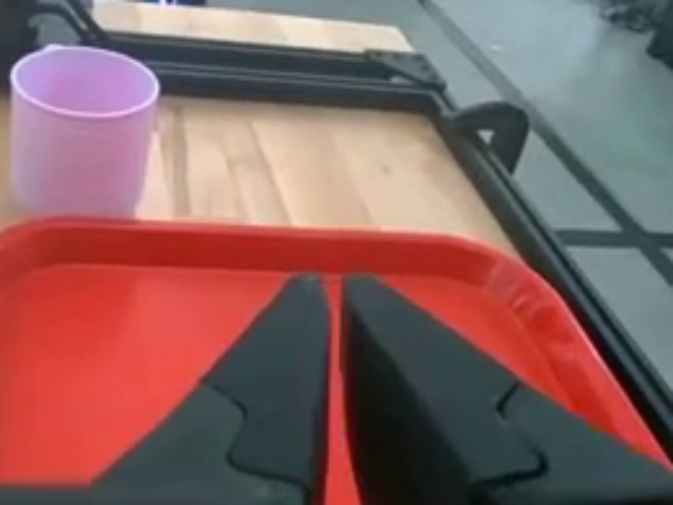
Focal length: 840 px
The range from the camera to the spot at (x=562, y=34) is 369.1 cm.
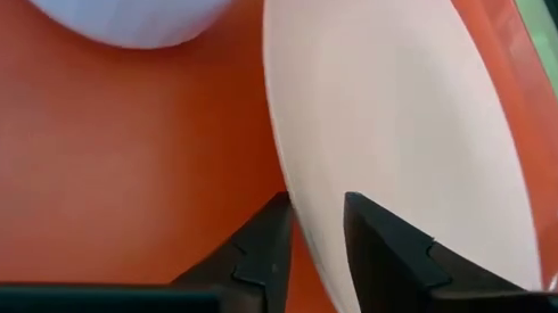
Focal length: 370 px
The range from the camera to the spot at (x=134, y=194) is 12.7 cm.
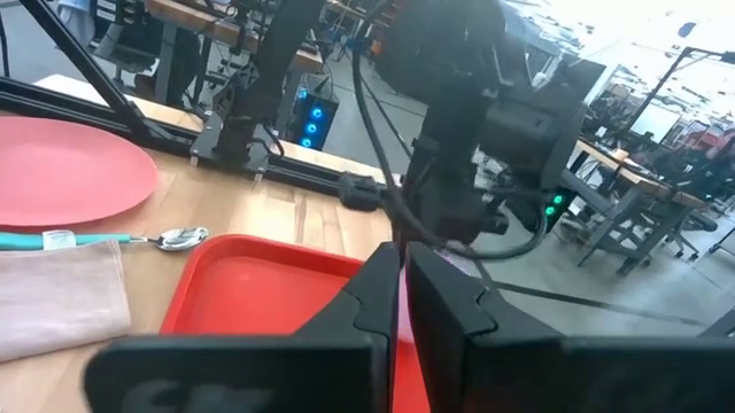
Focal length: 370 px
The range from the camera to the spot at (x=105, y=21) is 176.8 cm.
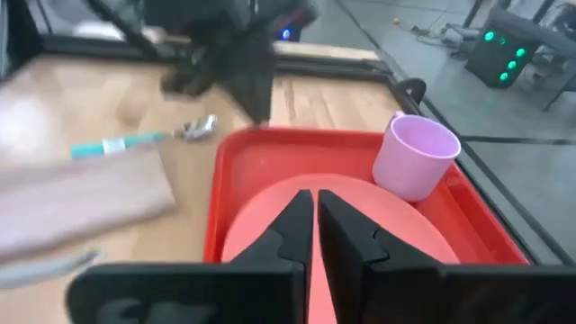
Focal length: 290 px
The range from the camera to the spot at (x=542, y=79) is 295.7 cm.
